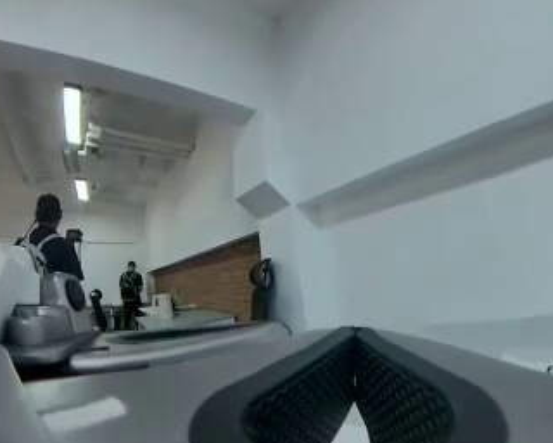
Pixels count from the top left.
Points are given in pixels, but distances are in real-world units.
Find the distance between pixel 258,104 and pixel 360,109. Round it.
Just about 78 centimeters.
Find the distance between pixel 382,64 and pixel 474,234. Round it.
Just about 92 centimeters.
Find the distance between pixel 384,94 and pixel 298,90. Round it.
Just about 71 centimeters.
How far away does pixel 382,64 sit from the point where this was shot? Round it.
I'd say 107 centimeters.
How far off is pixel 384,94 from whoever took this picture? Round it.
The depth is 106 centimeters.
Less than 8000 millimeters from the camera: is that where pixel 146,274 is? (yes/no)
Yes.
